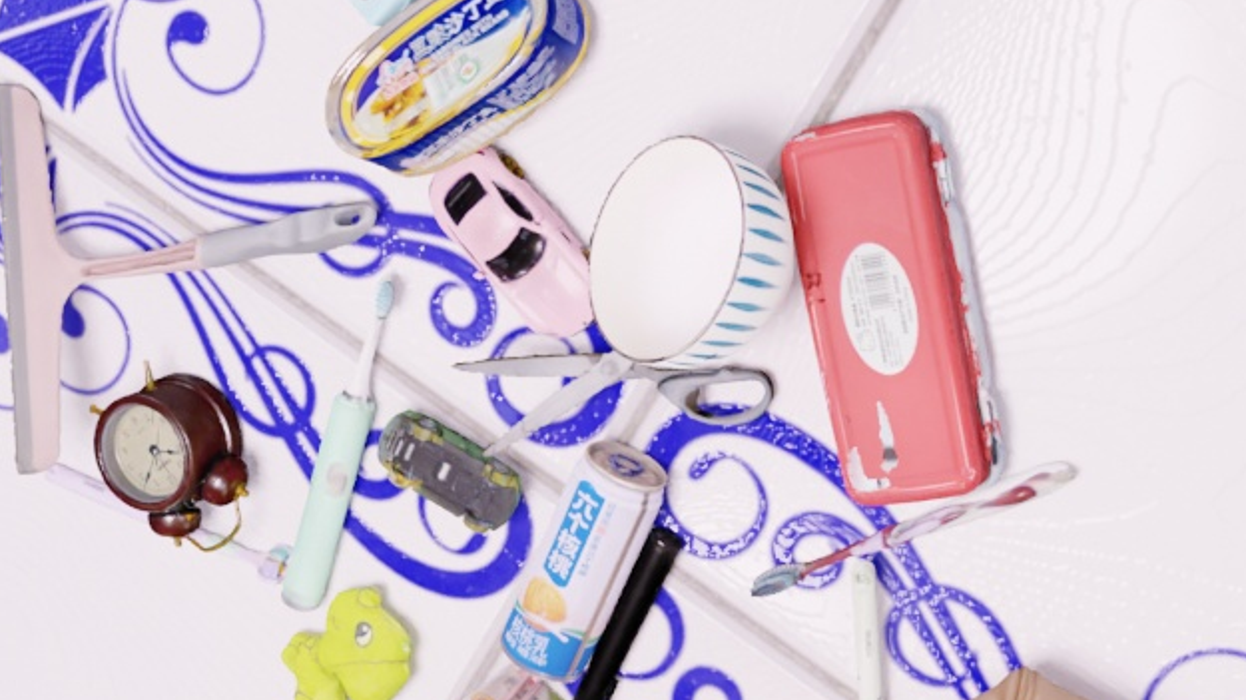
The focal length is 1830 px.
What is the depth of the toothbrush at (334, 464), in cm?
110.4
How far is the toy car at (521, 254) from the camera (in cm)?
101.3
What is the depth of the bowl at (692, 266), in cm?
92.9
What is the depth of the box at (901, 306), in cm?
93.5
